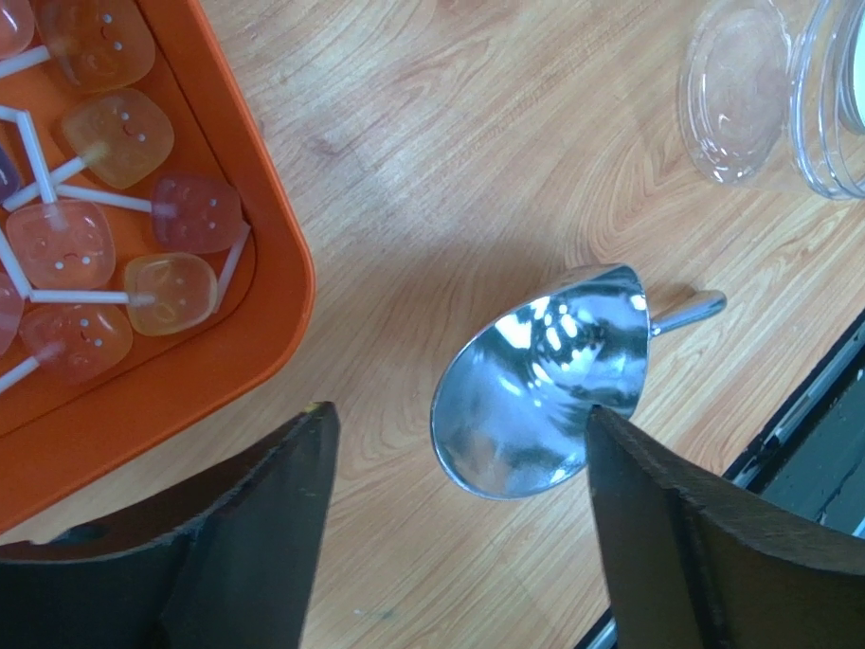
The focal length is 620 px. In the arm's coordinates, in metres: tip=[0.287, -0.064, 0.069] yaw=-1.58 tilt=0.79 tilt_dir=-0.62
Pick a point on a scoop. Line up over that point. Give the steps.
Scoop: at (554, 361)
Going straight down, the gripper lands at: (455, 421)
Error right in the picture ≈ 0.032 m
Error up in the picture ≈ 0.011 m
Picture right, in the arm's axes = (cos(yaw), sin(yaw)) = (cos(-1.58), sin(-1.58)) = (-0.009, -1.000)
Picture up, in the arm's axes = (-sin(yaw), cos(yaw)) = (1.000, -0.009)
Move = error right × picture right + error up × picture up = 0.032 × (-0.009, -1.000) + 0.011 × (1.000, -0.009) = (0.011, -0.032) m
New position = tip + move = (0.287, -0.064) + (0.011, -0.032) = (0.298, -0.096) m
Distance to move = √(0.011² + (-0.032)²) = 0.034 m
Lined up to begin with (within 0.02 m)? 0.034 ≥ 0.02, so no
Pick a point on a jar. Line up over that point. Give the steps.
Jar: at (816, 77)
Going straight down, the gripper lands at: (455, 421)
Error right in the picture ≈ 0.231 m
Error up in the picture ≈ 0.110 m
Picture right, in the arm's axes = (cos(yaw), sin(yaw)) = (cos(-1.58), sin(-1.58)) = (-0.009, -1.000)
Picture up, in the arm's axes = (-sin(yaw), cos(yaw)) = (1.000, -0.009)
Move = error right × picture right + error up × picture up = 0.231 × (-0.009, -1.000) + 0.110 × (1.000, -0.009) = (0.108, -0.232) m
New position = tip + move = (0.287, -0.064) + (0.108, -0.232) = (0.395, -0.296) m
Distance to move = √(0.108² + (-0.232)²) = 0.256 m
Lined up to begin with (within 0.02 m)? 0.256 ≥ 0.02, so no
